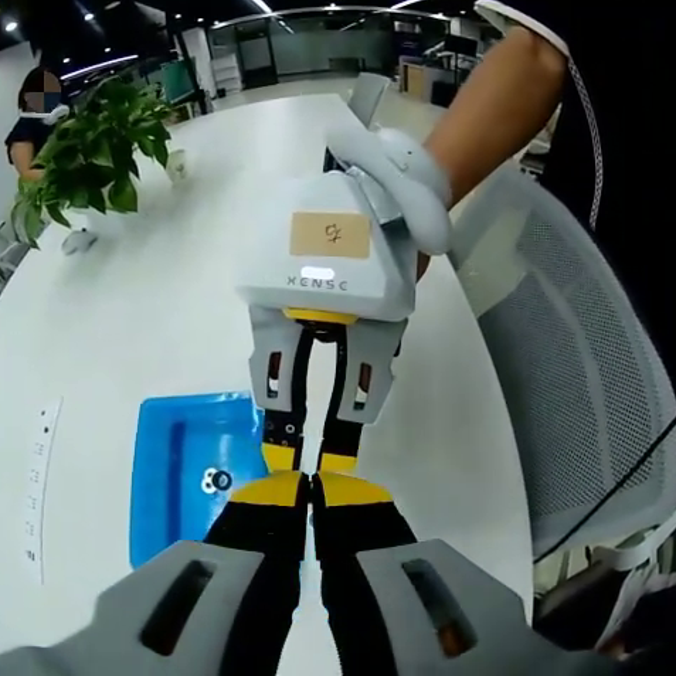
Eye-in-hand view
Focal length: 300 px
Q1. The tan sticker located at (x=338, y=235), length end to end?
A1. About 0.025 m.

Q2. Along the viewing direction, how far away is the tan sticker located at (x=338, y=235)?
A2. Maybe 0.092 m.

